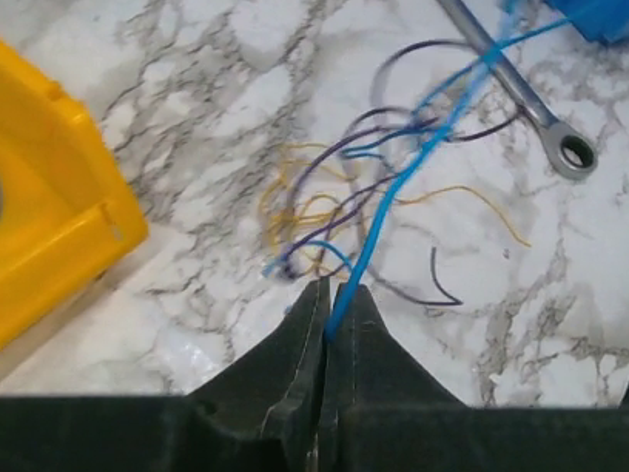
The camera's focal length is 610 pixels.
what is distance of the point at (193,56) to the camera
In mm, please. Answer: About 390 millimeters.
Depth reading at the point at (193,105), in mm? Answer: About 372 millimeters.
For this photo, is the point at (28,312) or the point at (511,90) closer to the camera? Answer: The point at (28,312).
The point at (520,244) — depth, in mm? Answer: About 385 millimeters.
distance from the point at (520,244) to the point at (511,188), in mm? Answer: About 43 millimeters.
